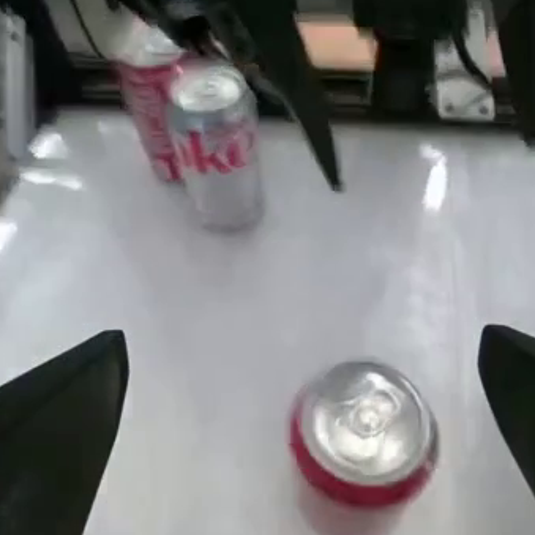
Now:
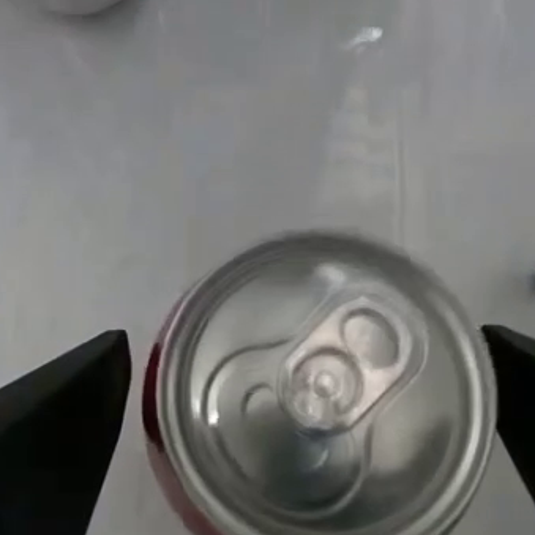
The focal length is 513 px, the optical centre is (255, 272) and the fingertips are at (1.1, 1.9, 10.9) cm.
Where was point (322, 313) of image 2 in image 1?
[364, 393]
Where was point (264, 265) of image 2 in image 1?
[338, 375]
